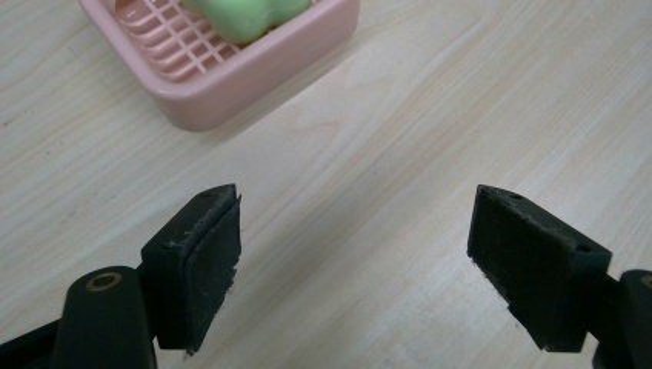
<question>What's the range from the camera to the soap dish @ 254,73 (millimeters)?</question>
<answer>about 155 mm</answer>
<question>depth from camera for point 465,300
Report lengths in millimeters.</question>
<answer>about 161 mm</answer>
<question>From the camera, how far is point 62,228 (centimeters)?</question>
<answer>about 15.5 cm</answer>
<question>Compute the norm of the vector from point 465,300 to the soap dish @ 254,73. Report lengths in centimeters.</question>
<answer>about 14.8 cm</answer>
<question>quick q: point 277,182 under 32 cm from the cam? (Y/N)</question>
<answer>Y</answer>
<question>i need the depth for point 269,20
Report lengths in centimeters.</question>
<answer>about 15.2 cm</answer>
